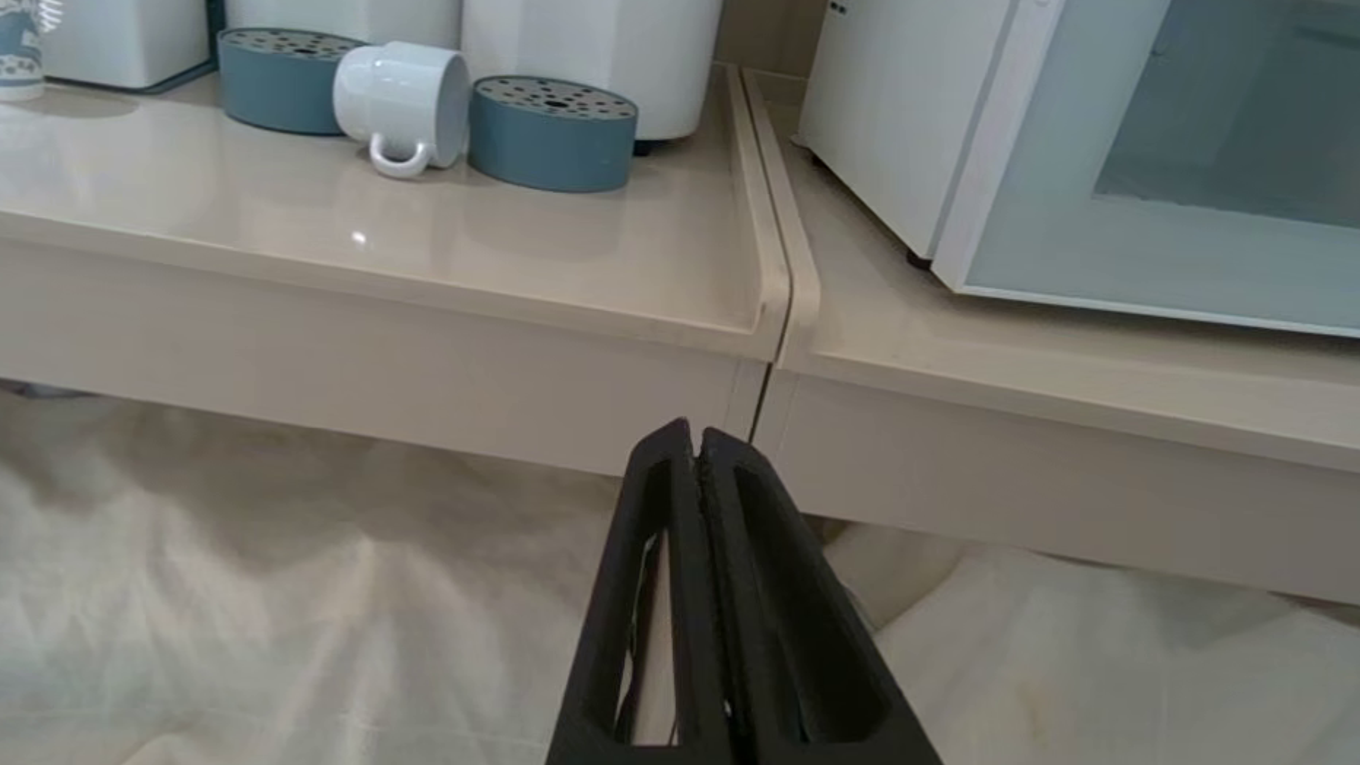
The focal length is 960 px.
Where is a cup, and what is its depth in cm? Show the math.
Pixel: (402, 82)
Endpoints: (334, 106), (468, 112)
Size in pixels = √((468 − 334)² + (112 − 106)²) = 134 px
True size ≈ 8.7 cm
Depth = focal length × true size / size in pixels = 960 × 8.7 / 134 = 62.3 cm
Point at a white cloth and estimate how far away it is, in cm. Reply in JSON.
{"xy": [200, 629], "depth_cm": 76.0}
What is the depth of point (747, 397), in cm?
51.9
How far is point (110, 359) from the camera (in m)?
0.533
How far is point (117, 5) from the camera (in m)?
0.663
